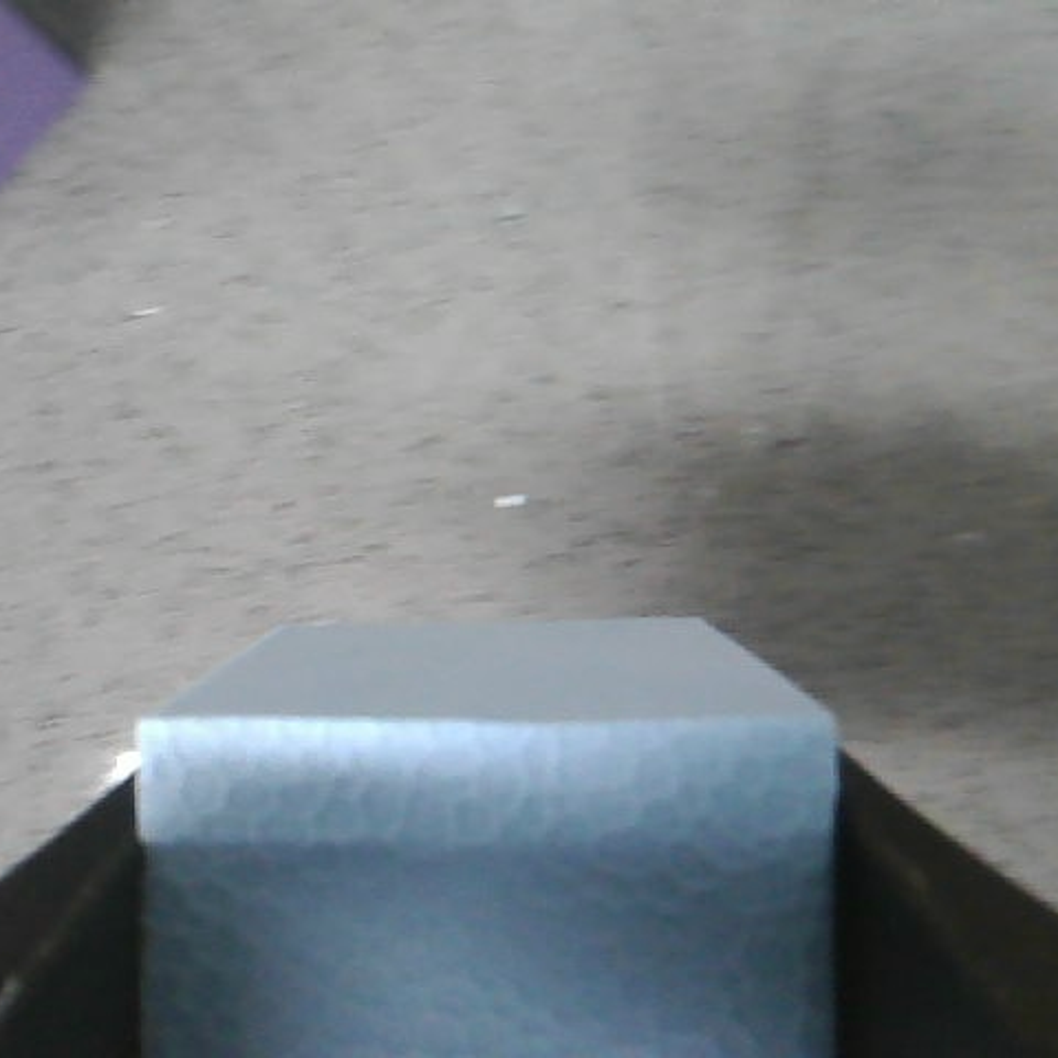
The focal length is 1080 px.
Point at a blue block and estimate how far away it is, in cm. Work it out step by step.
Pixel: (477, 838)
Edge pixels: (142, 838), (832, 838)
Size in the image = 832 - 142 = 690 px
Actual size ≈ 5.7 cm
Distance = focal length · actual size / size in the image = 1080 · 5.7 / 690 = 8.9 cm
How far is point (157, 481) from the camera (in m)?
0.285
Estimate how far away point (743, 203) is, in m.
0.266
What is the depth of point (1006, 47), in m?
0.258
